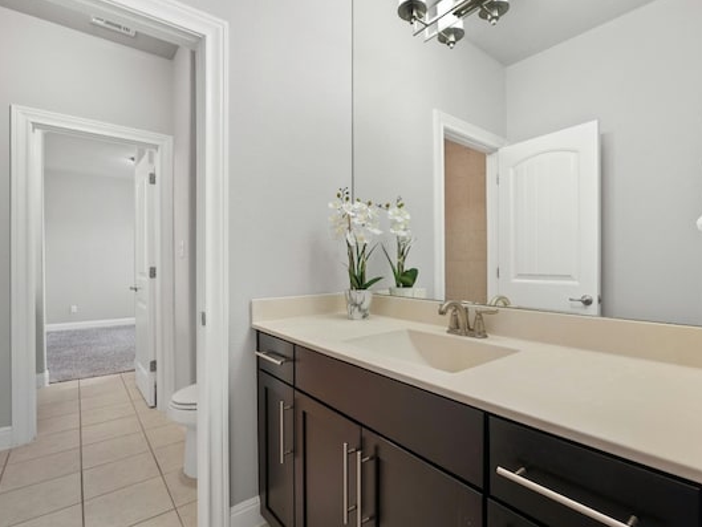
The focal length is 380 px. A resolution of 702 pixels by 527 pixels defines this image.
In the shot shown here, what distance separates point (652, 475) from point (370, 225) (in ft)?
4.41

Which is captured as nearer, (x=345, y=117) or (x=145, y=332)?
(x=345, y=117)

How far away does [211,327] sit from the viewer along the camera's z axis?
1475mm

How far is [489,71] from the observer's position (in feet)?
4.39

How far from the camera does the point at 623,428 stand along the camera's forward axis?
549 millimetres

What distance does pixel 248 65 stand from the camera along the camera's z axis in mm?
1599

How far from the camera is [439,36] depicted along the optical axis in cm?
156

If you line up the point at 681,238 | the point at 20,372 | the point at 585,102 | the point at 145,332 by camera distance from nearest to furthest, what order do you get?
the point at 681,238, the point at 585,102, the point at 20,372, the point at 145,332

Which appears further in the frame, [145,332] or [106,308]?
[106,308]

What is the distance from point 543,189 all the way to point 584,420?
823mm

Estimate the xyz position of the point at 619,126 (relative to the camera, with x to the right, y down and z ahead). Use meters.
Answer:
(0.73, -0.37, 0.99)

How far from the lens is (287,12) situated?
1706mm

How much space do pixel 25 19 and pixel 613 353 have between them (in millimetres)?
3572

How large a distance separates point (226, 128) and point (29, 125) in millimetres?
1802

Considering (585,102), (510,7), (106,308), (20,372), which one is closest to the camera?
(585,102)

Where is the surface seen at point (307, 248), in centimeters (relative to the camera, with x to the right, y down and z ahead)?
(-20, -7, 175)

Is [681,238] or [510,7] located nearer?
[681,238]

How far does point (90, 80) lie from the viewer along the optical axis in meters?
2.65

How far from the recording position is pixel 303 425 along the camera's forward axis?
125 centimetres

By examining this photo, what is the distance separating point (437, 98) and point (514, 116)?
0.42m

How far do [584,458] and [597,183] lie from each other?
80cm

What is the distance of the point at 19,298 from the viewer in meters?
2.40

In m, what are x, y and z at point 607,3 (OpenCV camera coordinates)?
(0.73, -0.74, 1.04)
